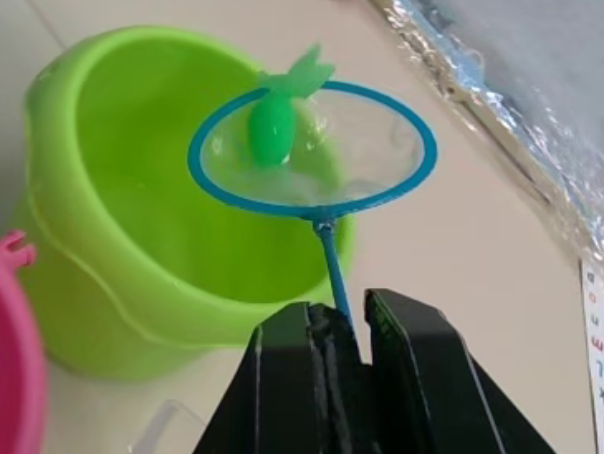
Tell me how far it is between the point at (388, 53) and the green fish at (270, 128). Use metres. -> 0.365 m.
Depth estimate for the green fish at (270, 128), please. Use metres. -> 0.207 m.
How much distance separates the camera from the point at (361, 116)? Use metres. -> 0.217 m.
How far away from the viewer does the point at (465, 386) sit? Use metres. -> 0.066 m.
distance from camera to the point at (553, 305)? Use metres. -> 0.517 m.
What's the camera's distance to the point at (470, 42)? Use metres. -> 0.601 m.
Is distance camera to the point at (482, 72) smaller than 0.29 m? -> No.
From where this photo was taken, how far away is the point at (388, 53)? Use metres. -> 0.544 m.
